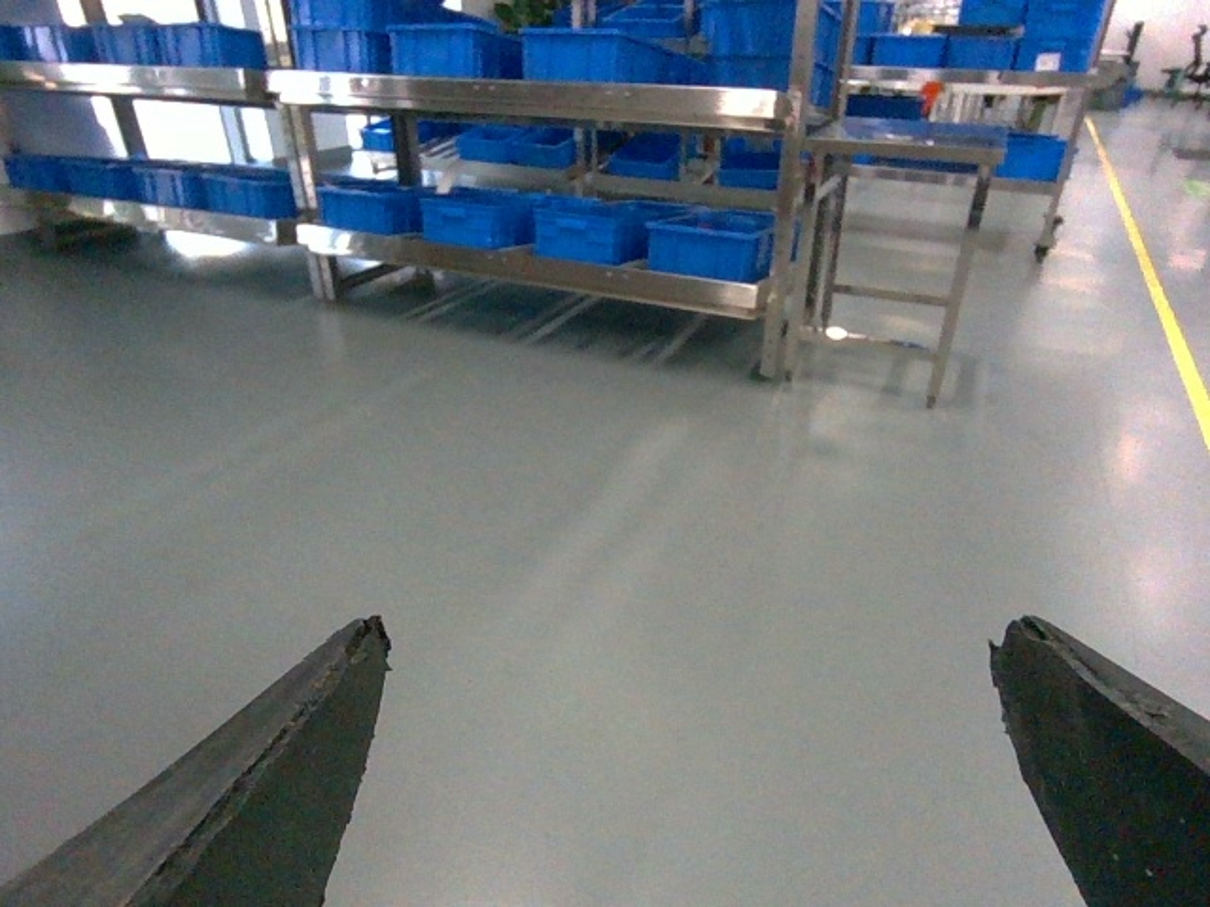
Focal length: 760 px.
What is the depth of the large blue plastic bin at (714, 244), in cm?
243.8
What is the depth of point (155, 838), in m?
0.06
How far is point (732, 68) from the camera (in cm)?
250.1
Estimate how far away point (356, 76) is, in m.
2.55
